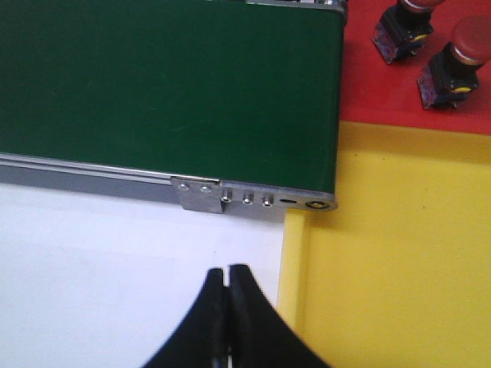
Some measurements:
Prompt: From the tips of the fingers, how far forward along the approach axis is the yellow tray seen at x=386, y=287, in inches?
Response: 6.5 in

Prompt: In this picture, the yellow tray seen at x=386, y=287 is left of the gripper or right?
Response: right

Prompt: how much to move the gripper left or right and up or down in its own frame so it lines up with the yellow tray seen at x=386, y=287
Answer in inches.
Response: 4.6 in right / 4.2 in down

